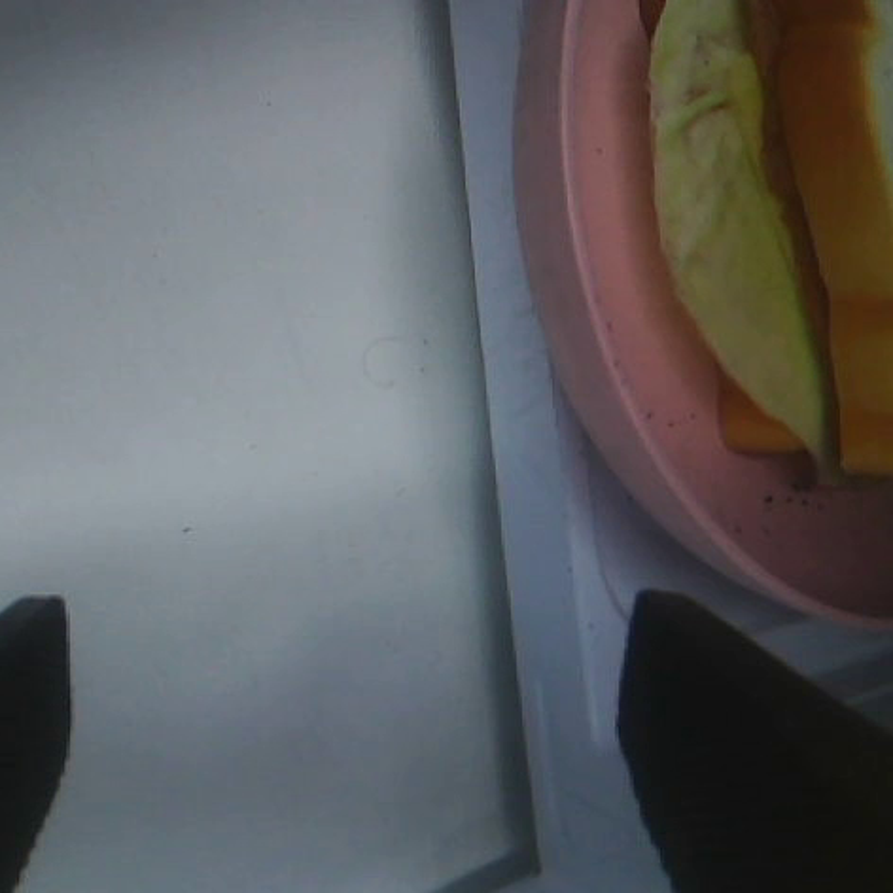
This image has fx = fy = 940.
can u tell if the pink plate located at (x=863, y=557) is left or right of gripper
right
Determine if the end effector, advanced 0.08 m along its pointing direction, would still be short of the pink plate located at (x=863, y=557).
Yes.
